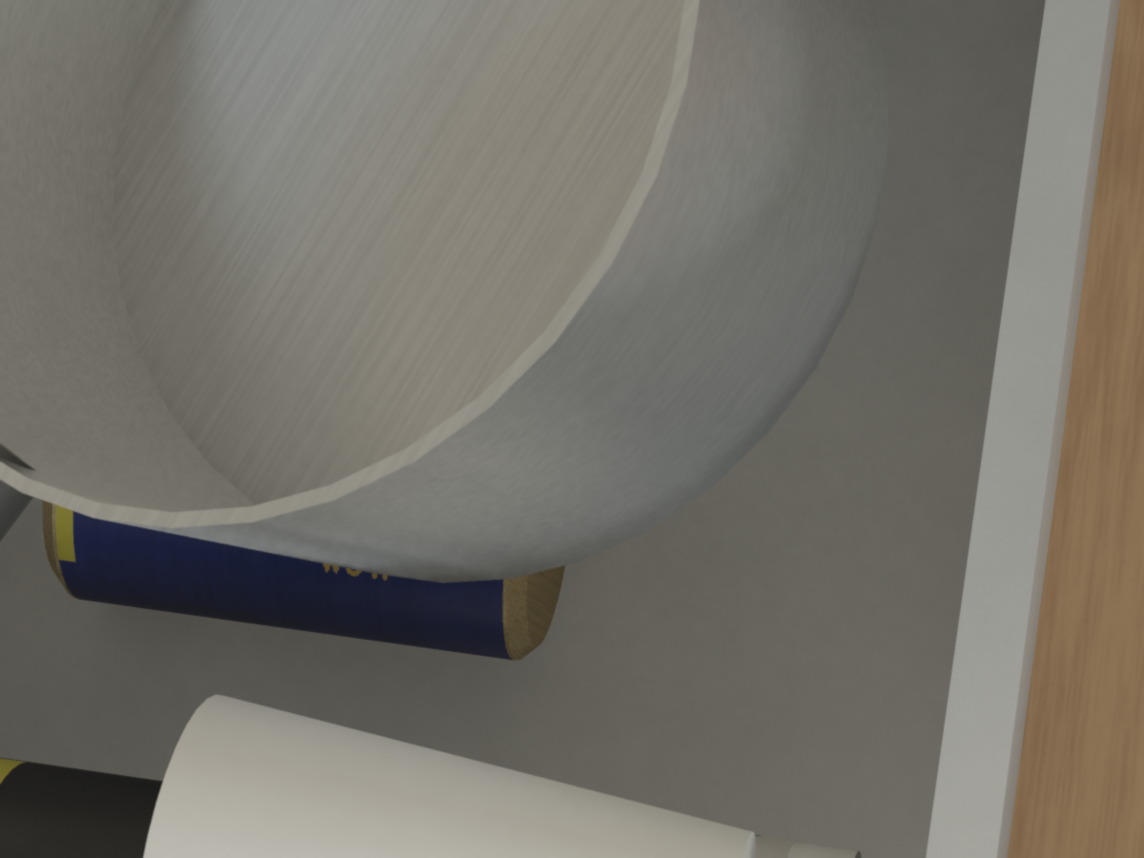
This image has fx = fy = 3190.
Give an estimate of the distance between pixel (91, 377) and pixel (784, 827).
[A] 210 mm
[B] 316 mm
A
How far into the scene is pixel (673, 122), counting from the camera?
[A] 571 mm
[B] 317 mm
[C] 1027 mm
A
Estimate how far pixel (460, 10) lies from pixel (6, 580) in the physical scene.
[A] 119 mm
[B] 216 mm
B
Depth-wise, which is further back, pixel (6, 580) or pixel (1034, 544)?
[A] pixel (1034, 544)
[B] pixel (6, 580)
B
